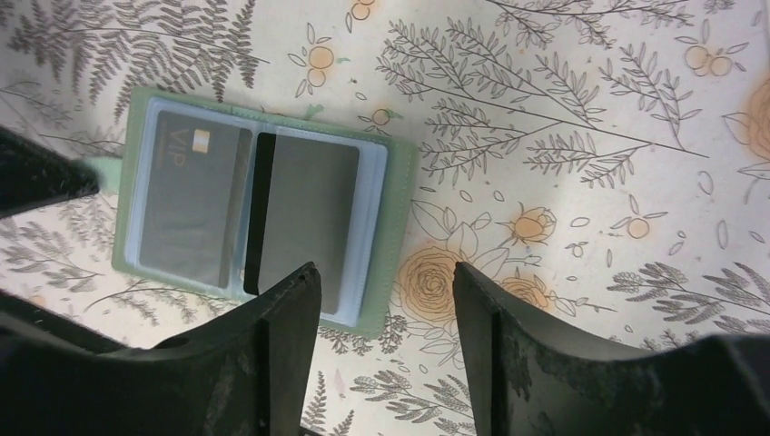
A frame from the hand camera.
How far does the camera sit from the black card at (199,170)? Depth: 20.3 cm.
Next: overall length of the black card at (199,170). It's about 8.5 cm long.
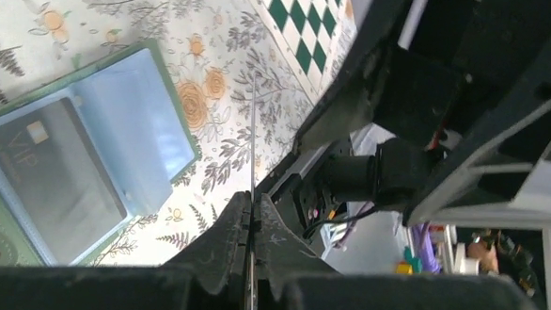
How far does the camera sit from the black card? Depth: 22.3 cm.
